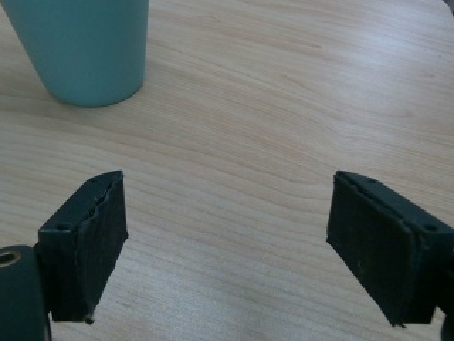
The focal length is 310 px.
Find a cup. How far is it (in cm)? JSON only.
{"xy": [81, 46], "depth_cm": 16.2}
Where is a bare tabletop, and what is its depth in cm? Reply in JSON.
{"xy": [298, 91], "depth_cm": 22.9}
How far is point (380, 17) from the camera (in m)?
0.314
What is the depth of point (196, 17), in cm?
27.9
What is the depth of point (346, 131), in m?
0.208
